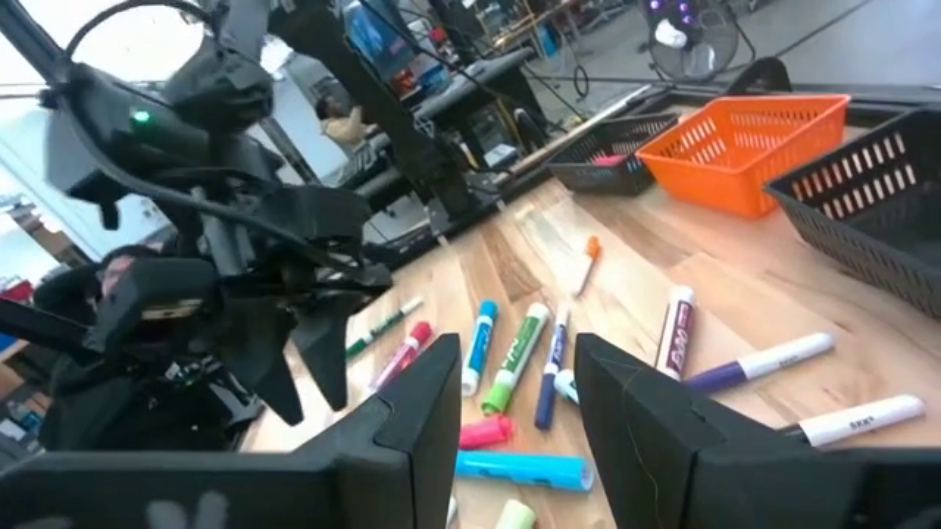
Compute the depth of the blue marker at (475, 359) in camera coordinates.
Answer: About 16.7 inches.
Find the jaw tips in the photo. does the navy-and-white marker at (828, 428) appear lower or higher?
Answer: In the photo, the navy-and-white marker at (828, 428) appears lower than the jaw tips.
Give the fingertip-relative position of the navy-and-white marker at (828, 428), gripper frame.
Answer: 6.2 inches right, 3.8 inches down and 3.4 inches forward, relative to the hand.
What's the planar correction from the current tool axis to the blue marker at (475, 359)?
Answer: In the tool frame, pointing the fingers straight at the blue marker at (475, 359) calls for a shift of 0.3 inches left and 6.8 inches down.
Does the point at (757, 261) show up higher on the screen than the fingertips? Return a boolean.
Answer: True.
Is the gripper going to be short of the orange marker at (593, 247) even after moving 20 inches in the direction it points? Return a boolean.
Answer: False
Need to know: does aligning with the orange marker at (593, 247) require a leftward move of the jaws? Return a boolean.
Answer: False
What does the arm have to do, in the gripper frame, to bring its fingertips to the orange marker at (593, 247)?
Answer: In the gripper frame, the offset from the fingertips to the orange marker at (593, 247) is 4.4 inches right, 3.8 inches down and 14.4 inches forward.
